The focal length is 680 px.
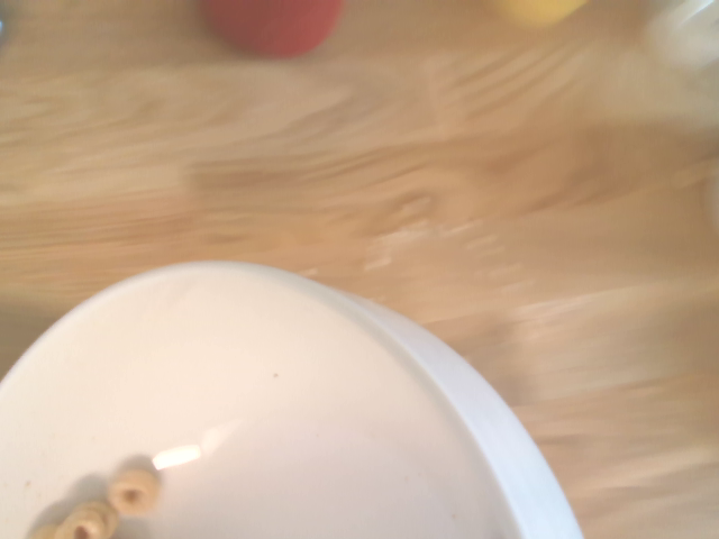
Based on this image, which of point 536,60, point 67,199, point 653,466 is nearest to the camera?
point 67,199

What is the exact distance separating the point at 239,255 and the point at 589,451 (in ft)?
0.683

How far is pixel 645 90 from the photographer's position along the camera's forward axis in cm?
42.9

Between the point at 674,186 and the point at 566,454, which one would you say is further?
the point at 674,186

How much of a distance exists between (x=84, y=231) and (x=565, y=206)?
0.258m

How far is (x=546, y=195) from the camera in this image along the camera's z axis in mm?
392

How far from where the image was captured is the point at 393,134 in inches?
14.87

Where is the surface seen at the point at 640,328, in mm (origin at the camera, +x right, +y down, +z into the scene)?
(157, 36, 385)

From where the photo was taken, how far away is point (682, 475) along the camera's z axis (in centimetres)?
36.7

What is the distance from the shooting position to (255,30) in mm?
347

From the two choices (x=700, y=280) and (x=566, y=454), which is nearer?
(x=566, y=454)

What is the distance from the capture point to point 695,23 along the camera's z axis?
1.438 feet

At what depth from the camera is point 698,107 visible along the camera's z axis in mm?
435

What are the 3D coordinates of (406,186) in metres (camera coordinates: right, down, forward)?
(0.024, -0.042, 0.372)

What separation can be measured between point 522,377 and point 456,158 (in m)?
0.126

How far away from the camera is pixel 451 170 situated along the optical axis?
38.1cm

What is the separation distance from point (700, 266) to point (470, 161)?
0.498 feet
